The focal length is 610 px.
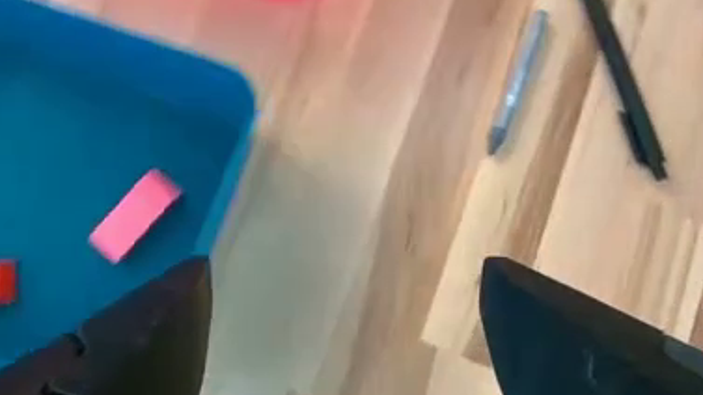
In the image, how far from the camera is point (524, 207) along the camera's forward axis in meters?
0.338

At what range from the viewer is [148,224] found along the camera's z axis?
0.313 metres

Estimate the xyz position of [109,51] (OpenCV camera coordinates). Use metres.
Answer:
(-0.125, -0.076, 0.300)

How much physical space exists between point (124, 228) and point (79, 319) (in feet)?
0.181

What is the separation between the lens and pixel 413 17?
35.1 centimetres

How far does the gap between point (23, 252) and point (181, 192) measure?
92 millimetres

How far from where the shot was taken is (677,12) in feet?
1.179

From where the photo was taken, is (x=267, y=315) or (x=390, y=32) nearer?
(x=267, y=315)

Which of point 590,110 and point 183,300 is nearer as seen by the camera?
point 183,300

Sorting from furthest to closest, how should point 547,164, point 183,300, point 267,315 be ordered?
1. point 547,164
2. point 267,315
3. point 183,300

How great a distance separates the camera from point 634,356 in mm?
72

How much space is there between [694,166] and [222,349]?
276mm

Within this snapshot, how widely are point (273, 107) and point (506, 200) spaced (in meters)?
0.139

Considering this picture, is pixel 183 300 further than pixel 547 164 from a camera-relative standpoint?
No

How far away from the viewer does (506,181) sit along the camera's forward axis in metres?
0.339

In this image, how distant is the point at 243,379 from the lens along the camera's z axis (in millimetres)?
316

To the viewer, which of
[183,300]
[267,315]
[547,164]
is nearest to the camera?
[183,300]

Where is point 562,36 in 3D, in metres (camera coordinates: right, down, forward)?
(0.120, -0.093, 0.354)

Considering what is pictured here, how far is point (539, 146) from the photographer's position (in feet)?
1.126

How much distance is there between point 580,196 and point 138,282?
0.803 feet

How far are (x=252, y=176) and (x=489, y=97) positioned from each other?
140mm

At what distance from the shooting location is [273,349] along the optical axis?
12.57 inches

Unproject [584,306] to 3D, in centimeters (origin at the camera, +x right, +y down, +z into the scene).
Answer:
(3.3, 1.5, 8.8)
